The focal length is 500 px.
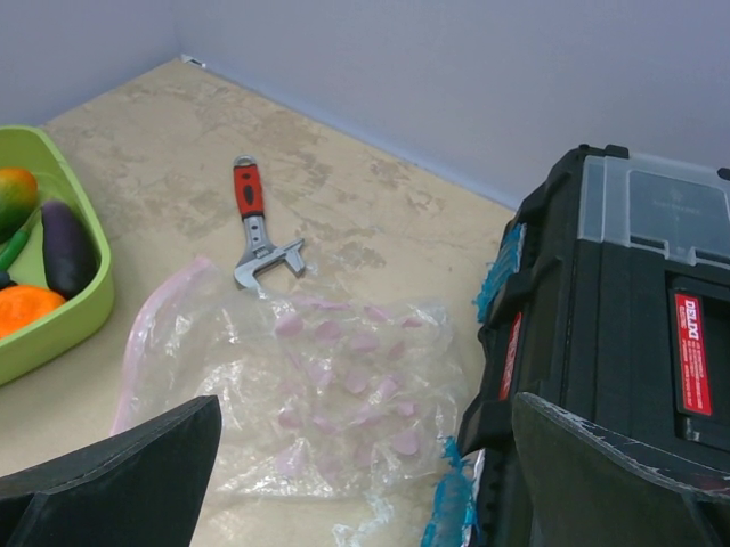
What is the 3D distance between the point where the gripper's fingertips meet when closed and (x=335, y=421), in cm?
32.7

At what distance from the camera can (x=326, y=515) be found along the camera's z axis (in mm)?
425

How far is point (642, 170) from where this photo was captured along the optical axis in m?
0.40

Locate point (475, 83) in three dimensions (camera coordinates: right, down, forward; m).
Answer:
(0.136, -0.234, 0.609)

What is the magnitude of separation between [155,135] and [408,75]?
0.40 meters

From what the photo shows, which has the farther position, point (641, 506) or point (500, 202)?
point (500, 202)

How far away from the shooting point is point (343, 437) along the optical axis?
453 mm

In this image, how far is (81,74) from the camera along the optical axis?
82.8cm

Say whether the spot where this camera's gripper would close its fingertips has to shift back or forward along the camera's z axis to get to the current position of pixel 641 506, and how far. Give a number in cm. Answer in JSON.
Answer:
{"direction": "back", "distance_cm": 7.1}

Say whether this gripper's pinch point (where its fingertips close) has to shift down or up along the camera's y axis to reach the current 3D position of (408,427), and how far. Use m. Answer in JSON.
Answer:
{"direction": "down", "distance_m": 0.104}

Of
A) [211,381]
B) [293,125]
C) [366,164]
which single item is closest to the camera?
[211,381]

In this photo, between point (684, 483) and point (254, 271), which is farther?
point (254, 271)

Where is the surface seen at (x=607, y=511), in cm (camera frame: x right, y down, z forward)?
(4.2, 4.1, 8.4)

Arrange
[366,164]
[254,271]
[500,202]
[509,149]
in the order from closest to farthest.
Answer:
[254,271] → [509,149] → [500,202] → [366,164]

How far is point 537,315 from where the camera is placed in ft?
1.12

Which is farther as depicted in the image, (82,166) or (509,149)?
(82,166)

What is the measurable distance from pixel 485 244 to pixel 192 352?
0.39 m

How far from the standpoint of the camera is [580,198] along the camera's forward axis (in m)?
0.39

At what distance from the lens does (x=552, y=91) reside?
1.820ft

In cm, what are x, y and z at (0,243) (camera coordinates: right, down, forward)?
(-45.1, -3.7, 61.4)

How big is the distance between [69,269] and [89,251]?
0.125ft

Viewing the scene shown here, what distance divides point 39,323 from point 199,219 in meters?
0.25

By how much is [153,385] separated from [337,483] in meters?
0.18

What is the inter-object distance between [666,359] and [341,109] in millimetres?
616

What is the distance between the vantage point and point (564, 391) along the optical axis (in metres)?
0.28

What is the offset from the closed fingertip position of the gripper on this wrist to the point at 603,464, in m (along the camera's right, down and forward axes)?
(0.043, -0.004, -0.059)

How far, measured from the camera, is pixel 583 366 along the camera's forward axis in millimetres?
289
